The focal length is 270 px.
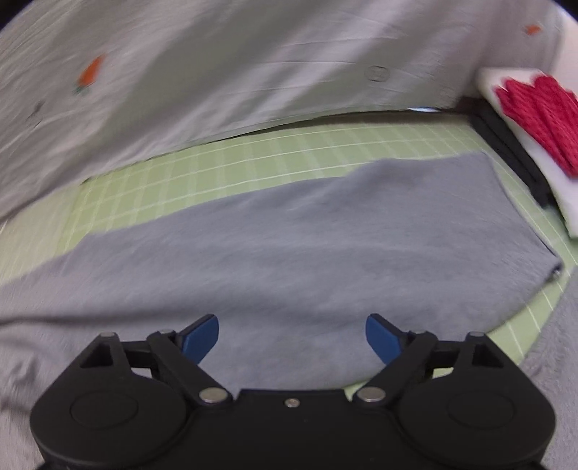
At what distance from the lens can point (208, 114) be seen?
1.135 ft

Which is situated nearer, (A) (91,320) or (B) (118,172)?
(A) (91,320)

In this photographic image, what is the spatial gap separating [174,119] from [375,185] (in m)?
0.304

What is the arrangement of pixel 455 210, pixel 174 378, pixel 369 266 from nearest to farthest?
pixel 174 378, pixel 369 266, pixel 455 210

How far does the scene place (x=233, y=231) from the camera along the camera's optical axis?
0.823 ft

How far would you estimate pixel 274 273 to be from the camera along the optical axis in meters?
0.212

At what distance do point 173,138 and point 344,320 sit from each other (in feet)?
1.179

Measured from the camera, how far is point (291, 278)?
0.207m

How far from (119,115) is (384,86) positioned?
401 mm

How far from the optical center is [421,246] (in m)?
0.228

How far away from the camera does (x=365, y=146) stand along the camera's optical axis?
1.101 ft

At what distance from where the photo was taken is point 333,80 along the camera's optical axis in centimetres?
32.2

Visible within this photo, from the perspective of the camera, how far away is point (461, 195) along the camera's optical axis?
0.274 meters

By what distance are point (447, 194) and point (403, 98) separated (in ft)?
0.606

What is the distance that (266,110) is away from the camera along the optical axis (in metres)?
0.351

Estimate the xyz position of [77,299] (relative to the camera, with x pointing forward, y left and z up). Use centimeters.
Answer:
(20.6, 22.4, -4.9)

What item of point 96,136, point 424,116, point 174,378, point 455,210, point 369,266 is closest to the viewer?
point 174,378

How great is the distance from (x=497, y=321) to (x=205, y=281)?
0.247 meters

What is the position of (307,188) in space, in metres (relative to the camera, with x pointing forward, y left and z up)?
(0.283, -0.012, 0.068)

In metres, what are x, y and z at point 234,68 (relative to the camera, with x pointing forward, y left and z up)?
(0.305, 0.085, 0.254)

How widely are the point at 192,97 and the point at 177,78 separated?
0.039 metres

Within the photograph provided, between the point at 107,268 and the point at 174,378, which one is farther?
the point at 107,268
